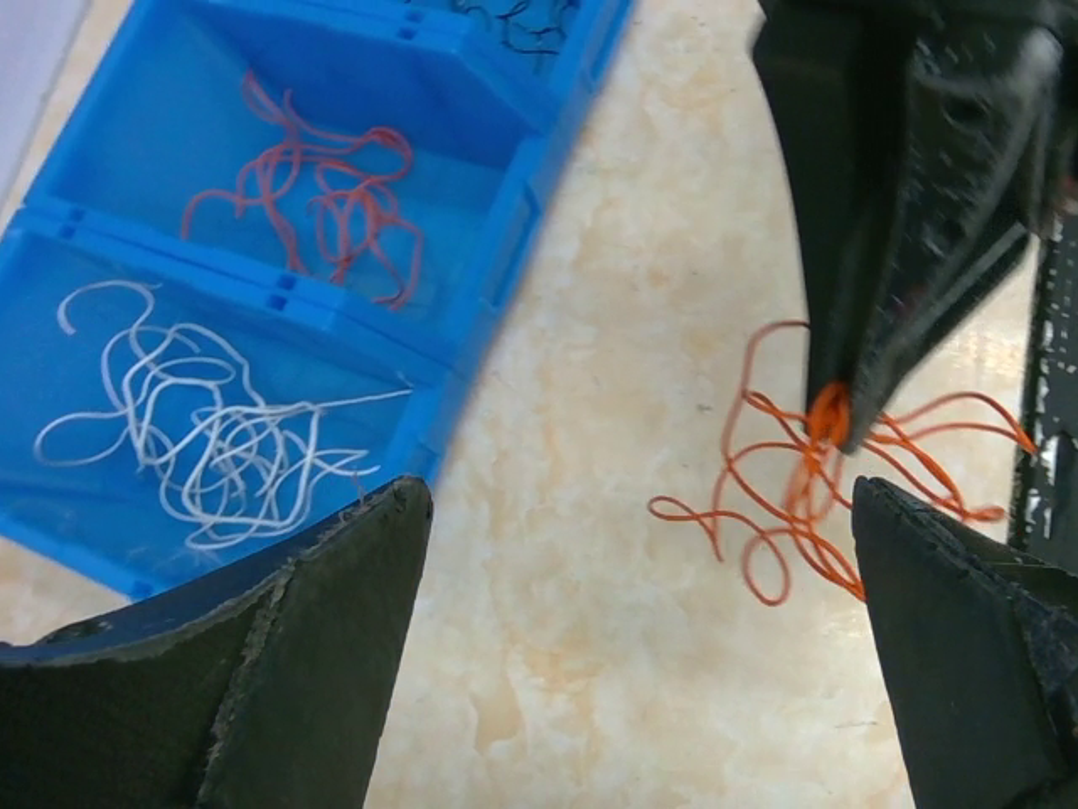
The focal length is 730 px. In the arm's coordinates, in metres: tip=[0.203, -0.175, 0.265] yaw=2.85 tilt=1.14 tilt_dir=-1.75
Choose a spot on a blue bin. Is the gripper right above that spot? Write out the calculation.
Blue bin: pixel (14, 375)
Where the gripper would land: (750, 559)
Offset right in the picture ~ -0.382 m
Offset up in the picture ~ 0.095 m
Picture right, in the arm's axes = (cos(yaw), sin(yaw)) = (cos(2.85), sin(2.85)) = (-0.958, 0.287)
Picture up, in the arm's axes = (-sin(yaw), cos(yaw)) = (-0.287, -0.958)
Move = offset right * picture right + offset up * picture up = -0.382 * (-0.958, 0.287) + 0.095 * (-0.287, -0.958) = (0.339, -0.201) m
Goal = tip + move = (0.203, -0.175) + (0.339, -0.201) = (0.542, -0.376) m
Distance to move = sqrt(0.339**2 + (-0.201)**2) = 0.394 m
Lined up (within 0.02 m)? 0.394 >= 0.02, so no
